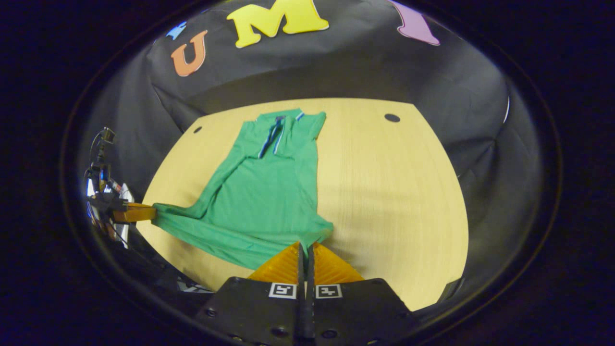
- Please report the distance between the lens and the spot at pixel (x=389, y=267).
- 19.2 cm
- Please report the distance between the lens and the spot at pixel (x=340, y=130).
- 41.1 cm
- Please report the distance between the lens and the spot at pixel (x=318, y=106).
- 51.4 cm
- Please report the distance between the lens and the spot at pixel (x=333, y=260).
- 10.3 cm
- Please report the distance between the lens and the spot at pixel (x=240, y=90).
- 50.9 cm
